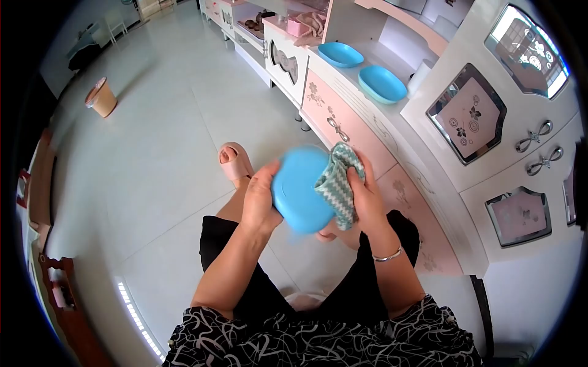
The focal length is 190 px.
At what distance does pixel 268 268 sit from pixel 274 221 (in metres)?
0.48

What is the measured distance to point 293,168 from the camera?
0.27 m

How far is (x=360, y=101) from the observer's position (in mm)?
449

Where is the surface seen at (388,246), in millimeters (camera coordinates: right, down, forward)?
(135, 97, 260)

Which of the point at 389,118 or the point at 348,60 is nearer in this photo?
the point at 389,118

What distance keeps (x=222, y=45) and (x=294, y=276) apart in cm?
162.7

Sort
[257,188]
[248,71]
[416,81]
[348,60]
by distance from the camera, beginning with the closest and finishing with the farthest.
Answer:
1. [257,188]
2. [416,81]
3. [348,60]
4. [248,71]

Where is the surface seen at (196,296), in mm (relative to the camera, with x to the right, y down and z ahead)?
(-176, 188, 235)

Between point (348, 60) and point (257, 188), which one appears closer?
point (257, 188)

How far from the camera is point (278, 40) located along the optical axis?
596 mm

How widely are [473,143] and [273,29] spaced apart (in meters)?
0.78

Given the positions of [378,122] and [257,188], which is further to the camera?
[378,122]

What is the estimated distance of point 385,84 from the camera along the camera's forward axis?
1.366 feet

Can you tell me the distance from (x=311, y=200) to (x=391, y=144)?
309mm

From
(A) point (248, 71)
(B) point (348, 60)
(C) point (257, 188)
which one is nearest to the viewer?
(C) point (257, 188)

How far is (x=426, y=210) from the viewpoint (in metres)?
0.45

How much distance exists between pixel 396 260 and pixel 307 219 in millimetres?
160

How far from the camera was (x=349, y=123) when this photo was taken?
1.825ft

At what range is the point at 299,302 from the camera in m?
0.46

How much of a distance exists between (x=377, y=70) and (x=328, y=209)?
0.41m

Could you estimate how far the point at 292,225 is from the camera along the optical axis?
28.5cm

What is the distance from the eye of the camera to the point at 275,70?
2.548ft

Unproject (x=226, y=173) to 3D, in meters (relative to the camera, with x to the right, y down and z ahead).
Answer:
(-0.267, -0.038, 0.626)
